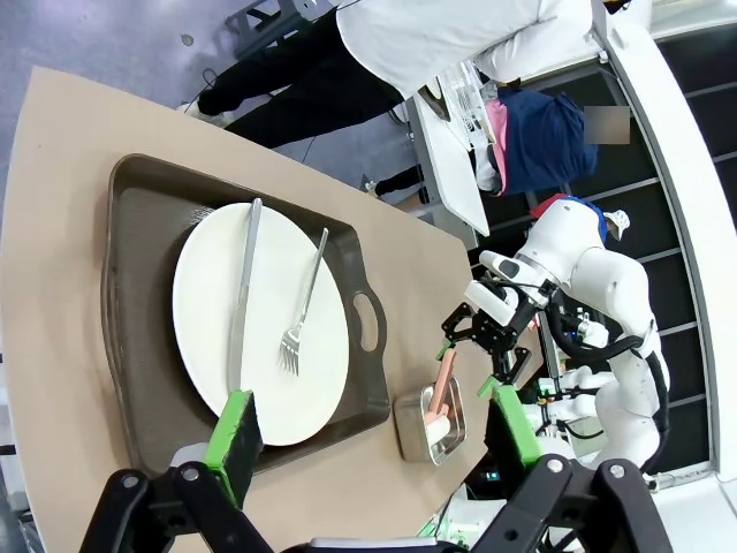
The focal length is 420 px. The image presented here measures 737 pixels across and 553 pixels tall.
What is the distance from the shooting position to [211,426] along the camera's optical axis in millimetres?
345

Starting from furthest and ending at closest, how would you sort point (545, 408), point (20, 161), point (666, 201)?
point (666, 201), point (545, 408), point (20, 161)

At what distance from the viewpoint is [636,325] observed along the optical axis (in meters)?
0.550

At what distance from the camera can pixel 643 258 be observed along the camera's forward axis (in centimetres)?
381.6

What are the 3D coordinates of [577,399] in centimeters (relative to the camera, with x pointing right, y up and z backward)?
(113.1, -62.7, -200.3)

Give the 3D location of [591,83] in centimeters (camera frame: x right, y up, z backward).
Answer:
(250.5, 222.9, -385.1)

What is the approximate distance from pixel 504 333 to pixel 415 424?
7.59 inches

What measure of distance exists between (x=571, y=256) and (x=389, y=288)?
0.312 meters

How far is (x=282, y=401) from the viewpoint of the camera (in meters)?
0.413

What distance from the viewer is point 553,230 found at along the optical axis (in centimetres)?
60.3

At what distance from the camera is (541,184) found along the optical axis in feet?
7.246

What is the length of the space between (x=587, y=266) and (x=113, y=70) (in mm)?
1505

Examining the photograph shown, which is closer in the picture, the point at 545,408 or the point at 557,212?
the point at 557,212

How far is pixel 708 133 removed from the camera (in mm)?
3175

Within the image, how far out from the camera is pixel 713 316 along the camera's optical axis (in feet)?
10.481

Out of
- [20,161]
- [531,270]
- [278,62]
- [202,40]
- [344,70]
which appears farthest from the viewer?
[202,40]

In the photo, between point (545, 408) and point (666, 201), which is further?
point (666, 201)

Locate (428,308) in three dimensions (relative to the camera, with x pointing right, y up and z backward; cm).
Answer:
(12.8, -5.3, -86.4)

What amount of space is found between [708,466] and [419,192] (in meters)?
4.362

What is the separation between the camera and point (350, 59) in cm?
95.5

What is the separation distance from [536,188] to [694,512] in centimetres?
287.1

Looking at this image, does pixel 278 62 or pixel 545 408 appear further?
pixel 545 408

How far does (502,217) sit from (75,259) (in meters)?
4.788
